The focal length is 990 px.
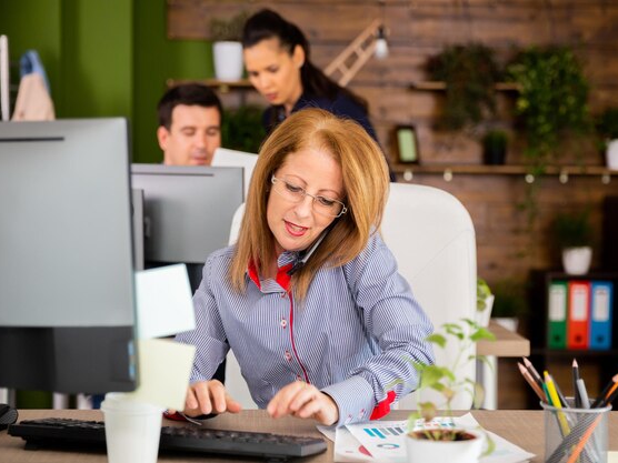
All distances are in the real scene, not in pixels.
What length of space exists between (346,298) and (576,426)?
0.64 meters

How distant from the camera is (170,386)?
103 cm

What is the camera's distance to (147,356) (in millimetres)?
1039

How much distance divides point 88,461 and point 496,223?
3961mm

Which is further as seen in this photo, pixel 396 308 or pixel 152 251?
pixel 152 251

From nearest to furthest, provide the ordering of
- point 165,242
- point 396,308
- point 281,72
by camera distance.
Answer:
point 396,308 < point 165,242 < point 281,72

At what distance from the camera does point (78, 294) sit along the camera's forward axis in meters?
1.05

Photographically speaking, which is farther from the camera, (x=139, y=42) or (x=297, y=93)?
(x=139, y=42)

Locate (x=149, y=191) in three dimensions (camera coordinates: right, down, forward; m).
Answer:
(-0.36, -0.09, 2.23)

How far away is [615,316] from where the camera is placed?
4.80 m

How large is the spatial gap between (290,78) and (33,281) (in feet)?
8.26

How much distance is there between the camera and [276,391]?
1.79 m

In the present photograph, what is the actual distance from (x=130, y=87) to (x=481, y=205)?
1827 mm

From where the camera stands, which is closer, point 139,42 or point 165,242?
point 165,242

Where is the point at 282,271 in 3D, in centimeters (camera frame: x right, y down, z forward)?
(-5, 7, 175)

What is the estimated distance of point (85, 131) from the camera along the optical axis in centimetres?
103

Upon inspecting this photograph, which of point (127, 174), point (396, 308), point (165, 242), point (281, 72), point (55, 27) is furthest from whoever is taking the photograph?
point (55, 27)

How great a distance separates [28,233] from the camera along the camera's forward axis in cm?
106

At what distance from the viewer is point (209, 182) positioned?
86.0 inches

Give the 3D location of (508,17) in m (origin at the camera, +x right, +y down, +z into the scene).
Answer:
(0.99, -1.06, 4.89)

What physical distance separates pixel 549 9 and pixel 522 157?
0.74 m

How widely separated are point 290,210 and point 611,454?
673mm

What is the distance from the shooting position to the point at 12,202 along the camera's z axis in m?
1.06
